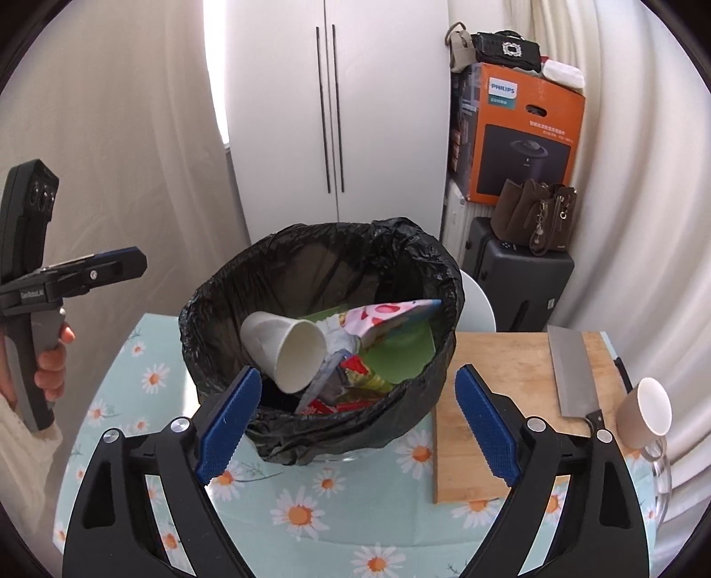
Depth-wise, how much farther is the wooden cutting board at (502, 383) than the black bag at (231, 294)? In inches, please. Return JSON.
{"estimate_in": 1.7}
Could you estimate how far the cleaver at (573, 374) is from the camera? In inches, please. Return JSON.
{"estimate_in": 12.1}
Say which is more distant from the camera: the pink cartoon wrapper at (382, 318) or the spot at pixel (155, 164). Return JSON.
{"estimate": "spot at pixel (155, 164)"}
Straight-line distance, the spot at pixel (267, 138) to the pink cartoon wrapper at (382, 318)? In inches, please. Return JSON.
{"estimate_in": 45.4}
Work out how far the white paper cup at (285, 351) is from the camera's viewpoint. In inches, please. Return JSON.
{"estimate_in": 10.0}
